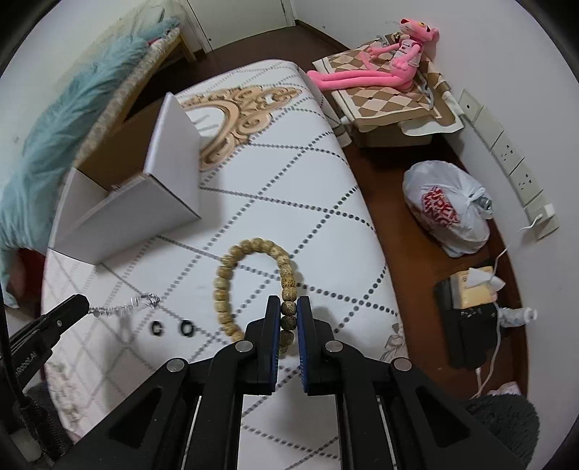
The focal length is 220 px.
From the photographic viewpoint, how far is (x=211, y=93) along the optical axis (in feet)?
0.882

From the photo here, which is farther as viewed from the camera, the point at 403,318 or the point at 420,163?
the point at 420,163

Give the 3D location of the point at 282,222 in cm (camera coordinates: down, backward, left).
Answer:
(-1.7, -16.9, 0.4)

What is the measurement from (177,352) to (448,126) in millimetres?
746

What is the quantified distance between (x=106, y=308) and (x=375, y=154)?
81.3 cm

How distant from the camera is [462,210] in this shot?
39.0cm

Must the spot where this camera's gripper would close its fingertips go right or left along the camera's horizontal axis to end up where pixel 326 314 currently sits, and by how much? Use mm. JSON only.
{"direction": "right", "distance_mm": 24}

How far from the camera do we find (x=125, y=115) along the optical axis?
0.638 metres

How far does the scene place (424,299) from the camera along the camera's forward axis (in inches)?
20.16

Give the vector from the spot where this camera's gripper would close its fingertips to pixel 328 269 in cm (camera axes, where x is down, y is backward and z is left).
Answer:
(-2.0, -2.1, -2.6)

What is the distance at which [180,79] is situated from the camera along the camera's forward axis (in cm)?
132.4

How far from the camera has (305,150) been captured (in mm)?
188

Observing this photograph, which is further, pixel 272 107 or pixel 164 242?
pixel 272 107

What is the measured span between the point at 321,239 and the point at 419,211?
468mm

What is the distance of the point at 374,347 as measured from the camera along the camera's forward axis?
0.126 meters

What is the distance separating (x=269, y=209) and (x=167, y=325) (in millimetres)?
130

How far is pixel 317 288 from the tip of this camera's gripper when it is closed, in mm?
27

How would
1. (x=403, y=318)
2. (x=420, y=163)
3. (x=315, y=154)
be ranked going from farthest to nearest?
(x=420, y=163) > (x=403, y=318) > (x=315, y=154)

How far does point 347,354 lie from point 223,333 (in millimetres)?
104

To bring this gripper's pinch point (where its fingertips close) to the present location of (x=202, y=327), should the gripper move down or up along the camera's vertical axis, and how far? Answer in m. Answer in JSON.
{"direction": "down", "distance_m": 0.025}

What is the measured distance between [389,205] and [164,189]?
627 millimetres

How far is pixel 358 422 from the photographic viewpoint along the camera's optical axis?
0.144ft

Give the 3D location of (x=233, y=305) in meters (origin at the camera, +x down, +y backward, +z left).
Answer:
(0.043, -0.155, 0.040)

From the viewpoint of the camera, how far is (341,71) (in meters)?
0.567

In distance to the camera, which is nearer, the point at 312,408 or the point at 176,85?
the point at 312,408

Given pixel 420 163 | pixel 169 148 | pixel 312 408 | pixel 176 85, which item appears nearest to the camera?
pixel 312 408

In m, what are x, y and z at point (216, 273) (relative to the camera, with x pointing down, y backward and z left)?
(0.022, -0.165, 0.055)
